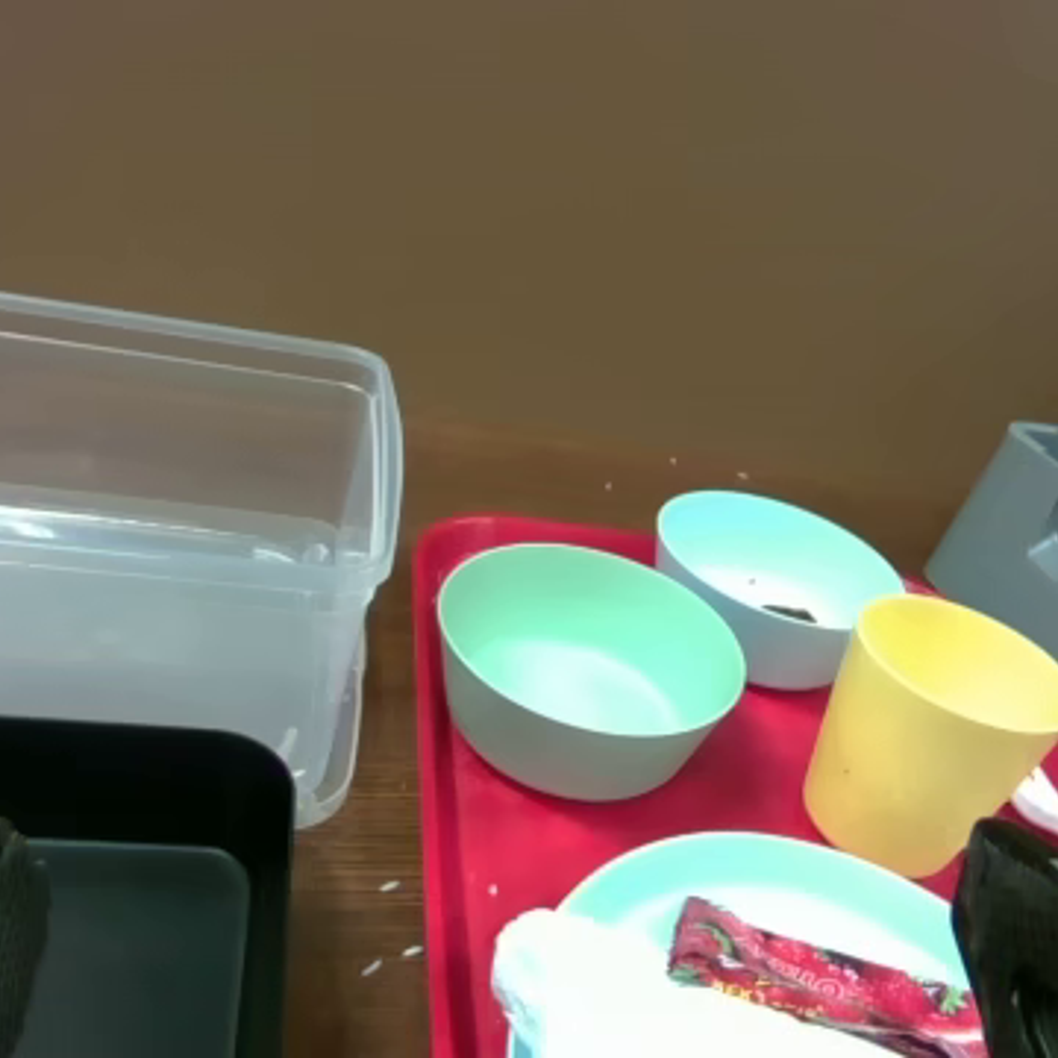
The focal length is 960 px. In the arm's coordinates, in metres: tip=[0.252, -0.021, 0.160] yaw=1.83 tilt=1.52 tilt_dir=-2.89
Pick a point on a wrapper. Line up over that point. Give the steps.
Wrapper: pixel (824, 971)
Where the gripper would land: below the image
Error right in the image ~ 0.133 m
Error up in the image ~ 0.120 m
Image right, in the arm's axes = (cos(yaw), sin(yaw)) = (cos(1.83), sin(1.83)) = (-0.256, 0.967)
Image up, in the arm's axes = (-sin(yaw), cos(yaw)) = (-0.967, -0.256)
Move = error right * image right + error up * image up = 0.133 * (-0.256, 0.967) + 0.120 * (-0.967, -0.256) = (-0.150, 0.098) m
Goal = tip + move = (0.252, -0.021) + (-0.150, 0.098) = (0.102, 0.077) m
Distance to move = sqrt((-0.150)**2 + 0.098**2) = 0.179 m
Already lined up (within 0.02 m)? 0.179 >= 0.02, so no
